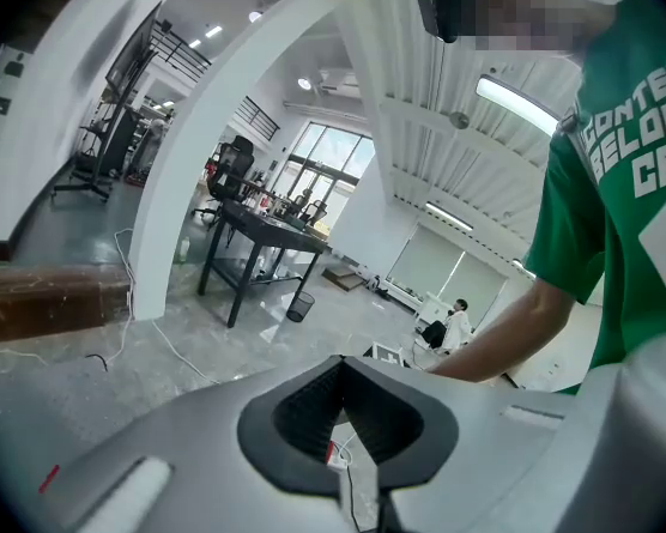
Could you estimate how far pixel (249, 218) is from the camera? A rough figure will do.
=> 110 cm
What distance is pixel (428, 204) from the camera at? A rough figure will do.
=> 365 cm
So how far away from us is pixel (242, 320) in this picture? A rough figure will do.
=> 142 cm
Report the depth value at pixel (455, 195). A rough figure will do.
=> 316 cm
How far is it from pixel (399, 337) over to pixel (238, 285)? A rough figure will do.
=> 273 cm
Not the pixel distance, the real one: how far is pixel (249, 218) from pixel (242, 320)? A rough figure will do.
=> 85 cm
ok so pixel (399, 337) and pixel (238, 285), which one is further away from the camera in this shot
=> pixel (399, 337)
